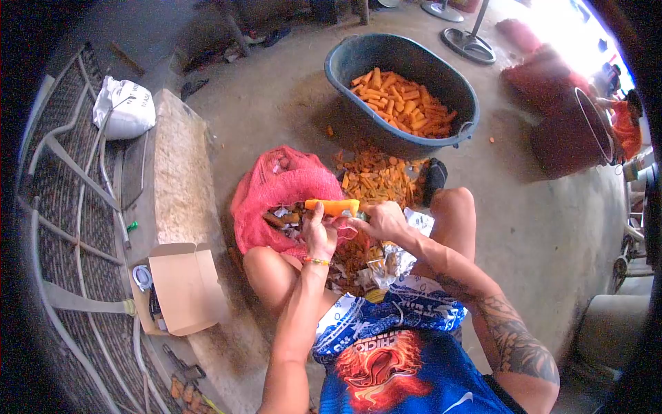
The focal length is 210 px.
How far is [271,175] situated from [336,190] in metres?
0.256

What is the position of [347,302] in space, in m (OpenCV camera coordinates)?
(0.025, 0.231, 0.540)

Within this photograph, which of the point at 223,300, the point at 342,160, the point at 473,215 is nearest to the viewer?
the point at 473,215

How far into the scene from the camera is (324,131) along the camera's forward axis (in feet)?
3.333

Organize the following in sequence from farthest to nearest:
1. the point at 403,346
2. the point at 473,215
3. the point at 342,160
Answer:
the point at 342,160, the point at 473,215, the point at 403,346

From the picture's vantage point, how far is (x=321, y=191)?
0.699 m

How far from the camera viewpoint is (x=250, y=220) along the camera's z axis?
72.9 cm

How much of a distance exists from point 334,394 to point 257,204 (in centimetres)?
64.9

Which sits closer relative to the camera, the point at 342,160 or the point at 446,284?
the point at 446,284

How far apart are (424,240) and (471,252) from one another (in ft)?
0.430

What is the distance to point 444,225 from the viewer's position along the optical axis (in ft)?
1.540

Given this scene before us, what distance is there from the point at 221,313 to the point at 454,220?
2.750 feet

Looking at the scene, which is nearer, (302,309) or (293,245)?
(302,309)

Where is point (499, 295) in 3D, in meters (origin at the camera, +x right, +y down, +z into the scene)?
(0.311, 0.152, 0.301)

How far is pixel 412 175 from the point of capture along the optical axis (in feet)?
3.048

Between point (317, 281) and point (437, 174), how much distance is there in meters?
0.764

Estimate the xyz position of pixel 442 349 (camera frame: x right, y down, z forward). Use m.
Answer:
(0.232, 0.296, 0.363)

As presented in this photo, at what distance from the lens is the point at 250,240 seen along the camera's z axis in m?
0.729

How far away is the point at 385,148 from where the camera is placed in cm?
95.6

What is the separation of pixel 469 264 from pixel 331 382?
1.175 ft

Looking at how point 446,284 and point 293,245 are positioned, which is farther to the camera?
point 293,245

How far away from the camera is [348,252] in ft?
2.790

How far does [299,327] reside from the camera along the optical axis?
1.298 feet
